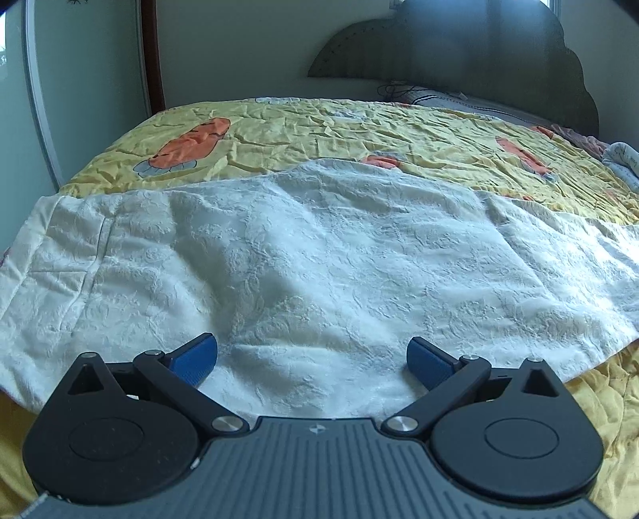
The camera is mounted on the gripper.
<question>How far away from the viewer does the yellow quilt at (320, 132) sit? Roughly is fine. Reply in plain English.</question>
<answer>The camera is 16 inches from the yellow quilt at (320, 132).</answer>
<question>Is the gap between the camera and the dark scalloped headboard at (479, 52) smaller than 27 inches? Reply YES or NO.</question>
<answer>NO</answer>
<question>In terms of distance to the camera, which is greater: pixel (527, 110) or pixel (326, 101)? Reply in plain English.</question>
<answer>Pixel (527, 110) sits farther back.</answer>
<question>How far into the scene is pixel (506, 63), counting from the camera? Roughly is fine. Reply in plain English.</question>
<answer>It's roughly 42 inches from the lens.</answer>
